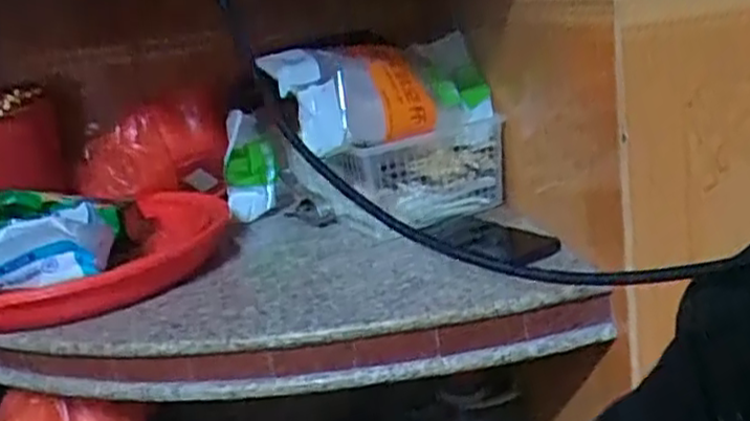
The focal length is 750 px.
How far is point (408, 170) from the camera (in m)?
0.852
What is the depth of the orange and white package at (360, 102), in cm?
85.9
